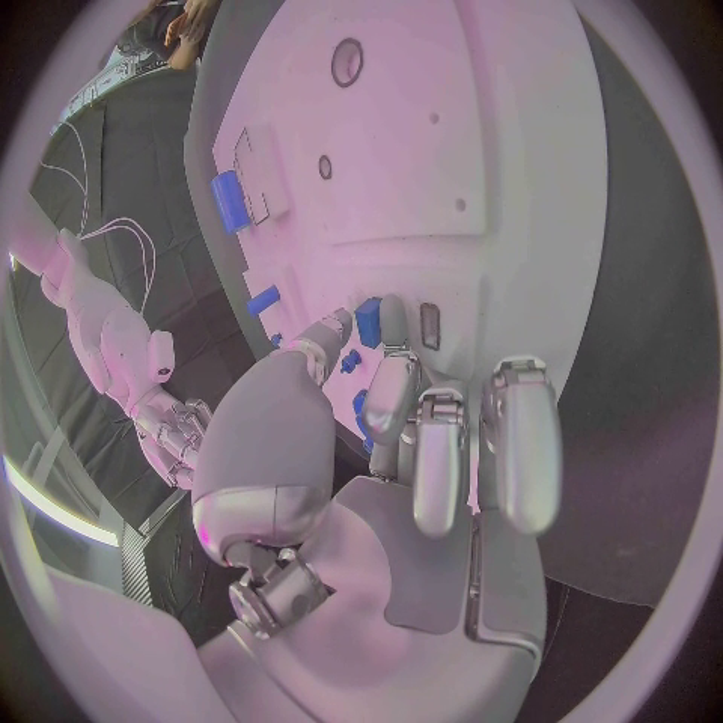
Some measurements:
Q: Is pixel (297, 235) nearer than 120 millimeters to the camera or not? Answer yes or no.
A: no
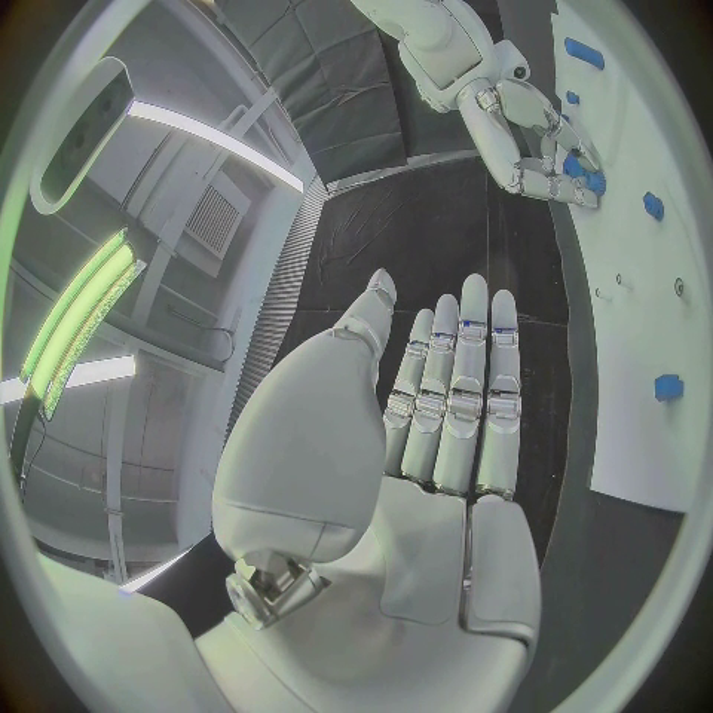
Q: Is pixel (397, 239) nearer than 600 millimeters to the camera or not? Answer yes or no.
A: no
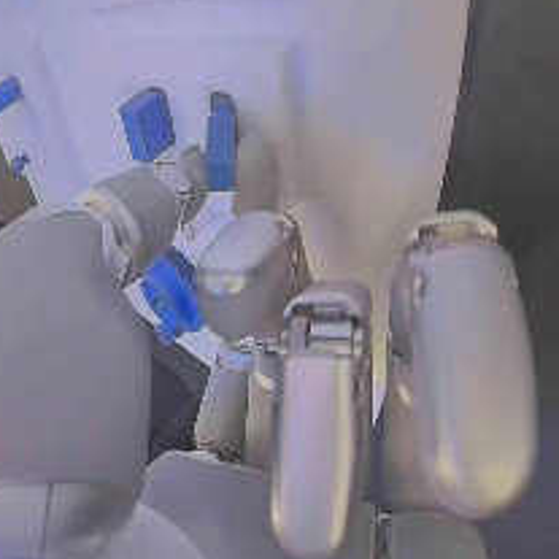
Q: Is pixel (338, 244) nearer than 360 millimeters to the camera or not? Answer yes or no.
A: yes
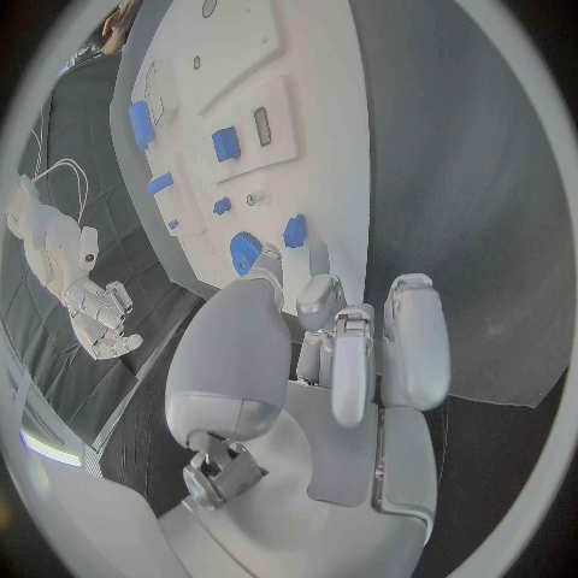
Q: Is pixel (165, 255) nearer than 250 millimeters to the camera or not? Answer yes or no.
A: no
